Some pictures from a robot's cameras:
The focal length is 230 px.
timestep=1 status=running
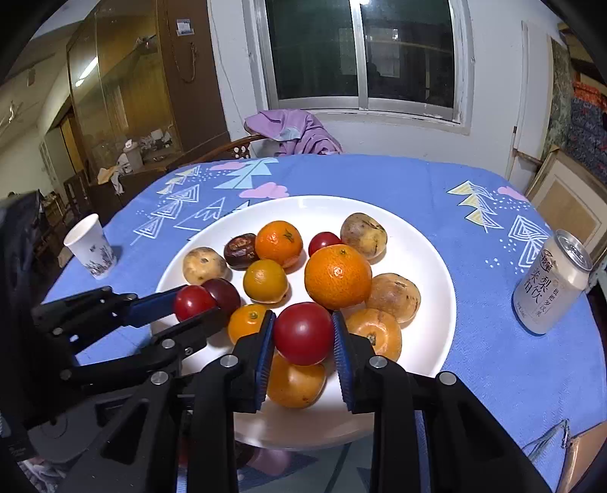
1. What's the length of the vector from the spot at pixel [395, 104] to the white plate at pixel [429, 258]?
approximately 1216 millimetres
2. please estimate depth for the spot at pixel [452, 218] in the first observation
approximately 276 millimetres
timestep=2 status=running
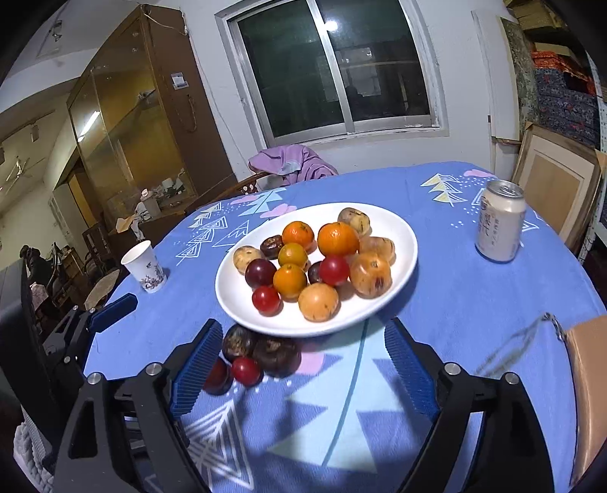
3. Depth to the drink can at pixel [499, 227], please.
approximately 198 millimetres
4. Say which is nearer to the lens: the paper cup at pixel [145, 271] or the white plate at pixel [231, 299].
the white plate
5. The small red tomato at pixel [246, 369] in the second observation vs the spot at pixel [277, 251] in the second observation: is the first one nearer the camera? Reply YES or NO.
YES
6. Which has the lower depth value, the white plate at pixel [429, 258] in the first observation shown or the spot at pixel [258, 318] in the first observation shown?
the spot at pixel [258, 318] in the first observation shown
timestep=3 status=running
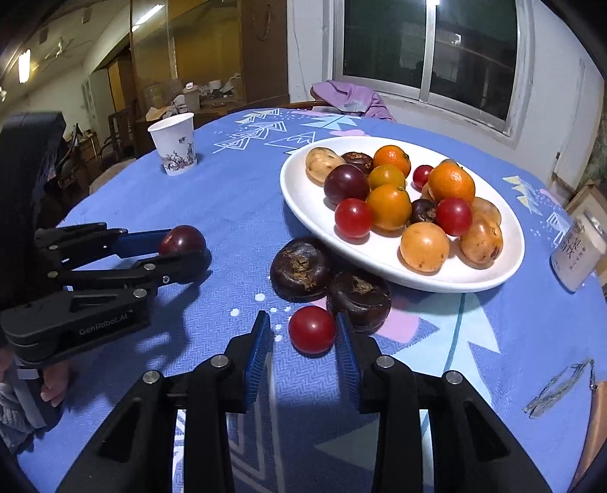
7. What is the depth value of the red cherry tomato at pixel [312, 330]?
approximately 115 millimetres
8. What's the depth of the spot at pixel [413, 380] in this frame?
approximately 59 millimetres
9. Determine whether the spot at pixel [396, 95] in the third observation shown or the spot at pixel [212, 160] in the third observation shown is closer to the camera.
the spot at pixel [212, 160] in the third observation shown
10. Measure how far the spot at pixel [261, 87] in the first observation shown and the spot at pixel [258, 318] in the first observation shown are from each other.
approximately 1413 millimetres
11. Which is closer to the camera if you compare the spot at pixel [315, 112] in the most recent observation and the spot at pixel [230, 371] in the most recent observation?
the spot at pixel [230, 371] in the most recent observation
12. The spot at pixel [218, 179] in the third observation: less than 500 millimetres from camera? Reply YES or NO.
YES
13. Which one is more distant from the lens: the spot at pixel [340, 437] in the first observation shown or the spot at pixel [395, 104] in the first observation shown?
the spot at pixel [395, 104] in the first observation shown
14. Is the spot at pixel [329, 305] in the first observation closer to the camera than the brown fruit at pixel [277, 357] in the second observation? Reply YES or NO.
YES
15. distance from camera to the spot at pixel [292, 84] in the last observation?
approximately 1210 millimetres
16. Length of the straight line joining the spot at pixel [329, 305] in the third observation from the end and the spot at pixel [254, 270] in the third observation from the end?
approximately 70 millimetres
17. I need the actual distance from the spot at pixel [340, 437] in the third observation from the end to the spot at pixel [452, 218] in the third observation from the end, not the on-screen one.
approximately 299 millimetres
